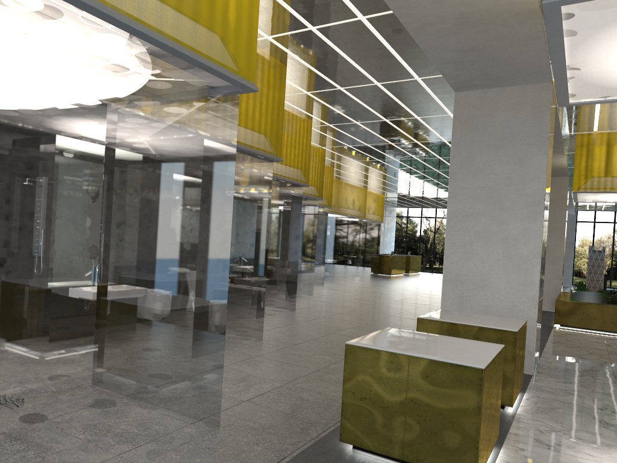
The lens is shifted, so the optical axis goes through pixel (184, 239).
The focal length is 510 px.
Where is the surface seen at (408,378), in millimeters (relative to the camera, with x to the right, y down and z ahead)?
(2202, 1361, 5038)

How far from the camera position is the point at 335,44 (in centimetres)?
962

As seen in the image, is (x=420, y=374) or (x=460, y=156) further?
(x=460, y=156)

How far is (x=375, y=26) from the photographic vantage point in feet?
28.7

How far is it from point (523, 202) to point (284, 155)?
20.5 ft

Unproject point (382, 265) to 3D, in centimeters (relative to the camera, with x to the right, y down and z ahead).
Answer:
(1495, 197, 3870)

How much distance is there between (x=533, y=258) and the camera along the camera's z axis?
9464 millimetres

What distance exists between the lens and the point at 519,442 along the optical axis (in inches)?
237

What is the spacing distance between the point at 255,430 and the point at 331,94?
9569 millimetres

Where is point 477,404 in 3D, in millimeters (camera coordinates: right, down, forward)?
(2665, 1497, 4671)

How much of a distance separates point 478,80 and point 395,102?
3790 mm

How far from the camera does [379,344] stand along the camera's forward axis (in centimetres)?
541

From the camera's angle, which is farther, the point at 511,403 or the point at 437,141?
the point at 437,141

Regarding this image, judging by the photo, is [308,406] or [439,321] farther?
[439,321]

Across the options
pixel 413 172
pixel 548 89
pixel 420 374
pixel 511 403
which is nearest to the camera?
pixel 420 374

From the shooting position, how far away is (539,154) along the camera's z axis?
31.0 feet

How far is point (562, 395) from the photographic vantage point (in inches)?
322

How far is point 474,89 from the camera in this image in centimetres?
1009

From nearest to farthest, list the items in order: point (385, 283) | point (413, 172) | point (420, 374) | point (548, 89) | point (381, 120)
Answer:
1. point (420, 374)
2. point (548, 89)
3. point (381, 120)
4. point (413, 172)
5. point (385, 283)

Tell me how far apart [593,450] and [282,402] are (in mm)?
3534

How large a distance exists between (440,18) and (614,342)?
1193cm

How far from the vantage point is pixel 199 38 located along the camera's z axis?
500cm

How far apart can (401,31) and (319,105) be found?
5110 millimetres
